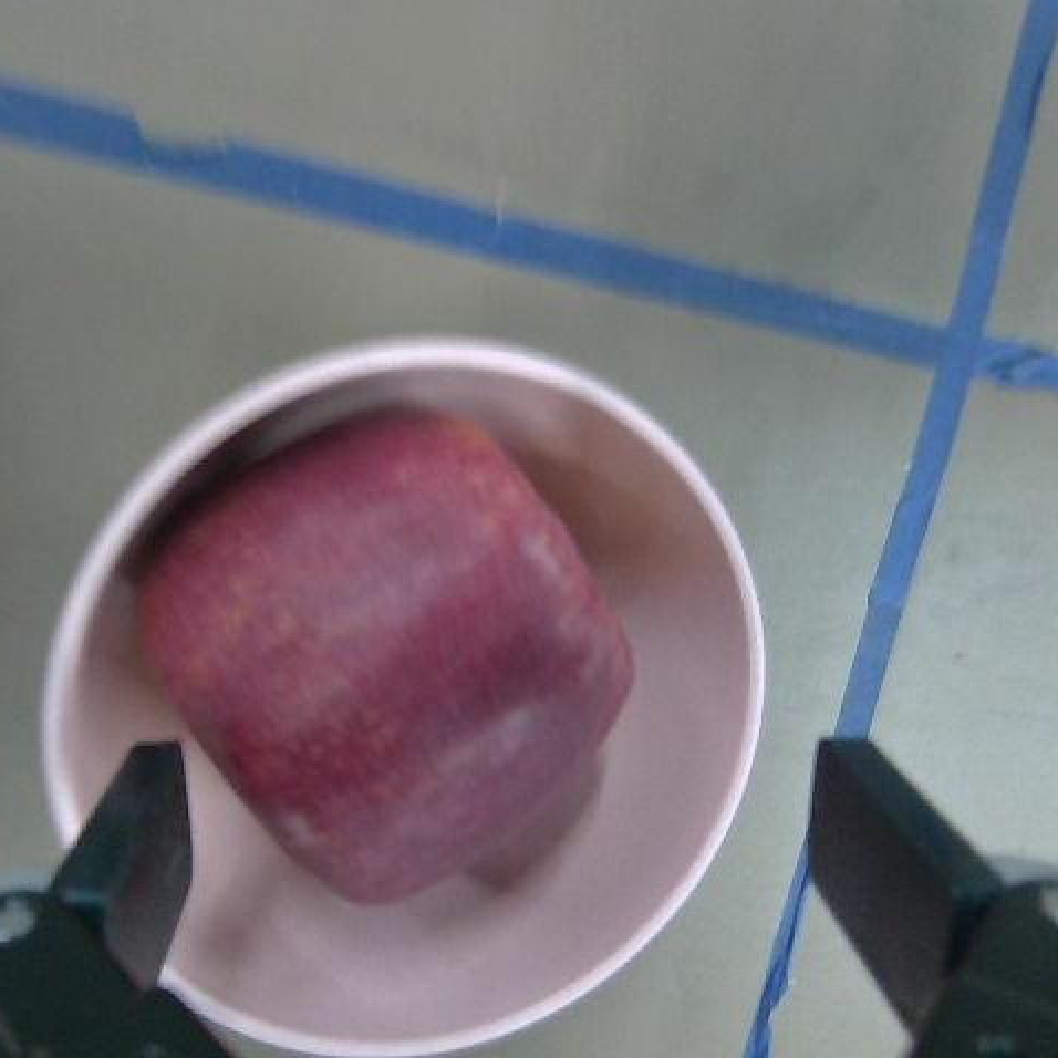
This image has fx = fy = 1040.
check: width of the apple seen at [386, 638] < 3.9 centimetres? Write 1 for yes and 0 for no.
0
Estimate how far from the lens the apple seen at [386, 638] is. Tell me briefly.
Relative to the camera, the apple seen at [386, 638] sits at a depth of 15.1 centimetres.
